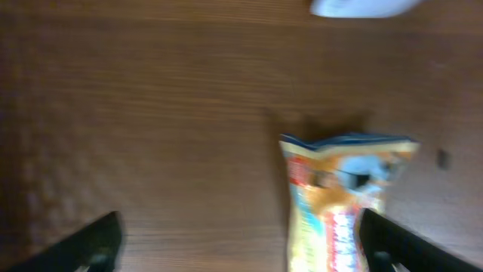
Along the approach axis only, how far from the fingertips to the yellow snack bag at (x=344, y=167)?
13.5 cm
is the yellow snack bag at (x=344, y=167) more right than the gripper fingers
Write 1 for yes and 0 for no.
1
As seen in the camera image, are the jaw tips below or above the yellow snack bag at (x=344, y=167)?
below
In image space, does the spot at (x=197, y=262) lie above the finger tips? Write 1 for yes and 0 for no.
0
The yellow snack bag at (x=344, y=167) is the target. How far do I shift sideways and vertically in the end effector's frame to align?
right 10.2 cm; down 6.3 cm
